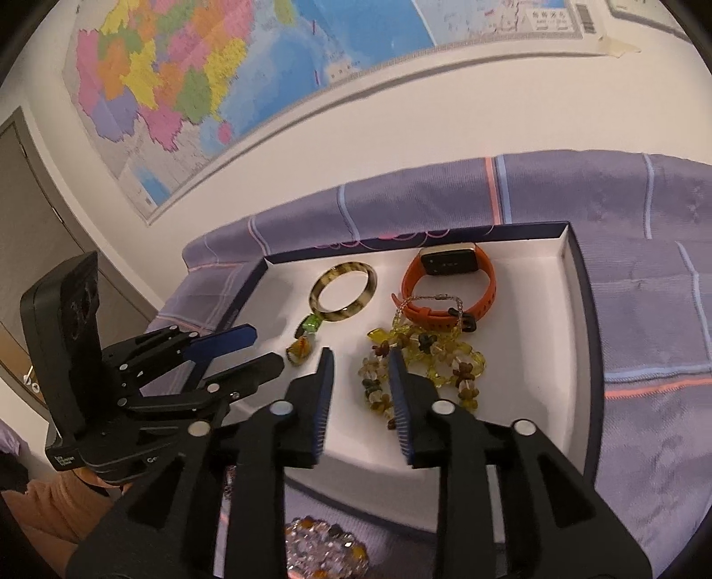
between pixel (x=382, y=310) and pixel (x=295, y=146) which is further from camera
pixel (x=295, y=146)
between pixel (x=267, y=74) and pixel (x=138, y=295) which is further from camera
pixel (x=138, y=295)
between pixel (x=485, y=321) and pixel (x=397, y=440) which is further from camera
pixel (x=485, y=321)
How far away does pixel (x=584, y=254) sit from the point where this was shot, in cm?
about 15.3 cm
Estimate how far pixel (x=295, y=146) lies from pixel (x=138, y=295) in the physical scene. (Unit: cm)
about 141.8 cm
